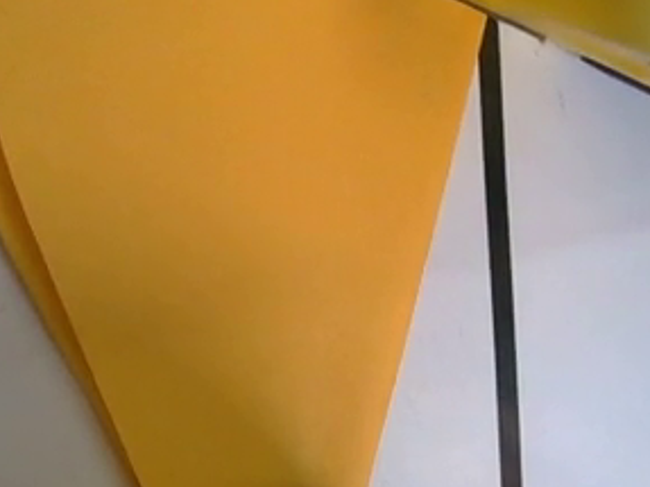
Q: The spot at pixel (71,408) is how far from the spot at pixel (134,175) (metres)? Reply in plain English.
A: Between the spot at pixel (134,175) and the spot at pixel (71,408), the distance is 0.021 m.
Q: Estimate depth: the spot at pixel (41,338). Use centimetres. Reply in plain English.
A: Seen from the camera, the spot at pixel (41,338) lies at a depth of 7.7 cm.
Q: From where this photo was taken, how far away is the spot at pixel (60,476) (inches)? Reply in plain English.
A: The estimated depth of the spot at pixel (60,476) from the camera is 3.1 in.
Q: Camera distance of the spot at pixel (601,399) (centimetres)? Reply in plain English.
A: The spot at pixel (601,399) sits 12.6 cm from the camera.
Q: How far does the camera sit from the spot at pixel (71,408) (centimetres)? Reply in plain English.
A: From the viewpoint of this photo, the spot at pixel (71,408) is 7.9 cm away.
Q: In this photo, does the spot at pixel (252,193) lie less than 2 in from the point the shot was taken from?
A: no
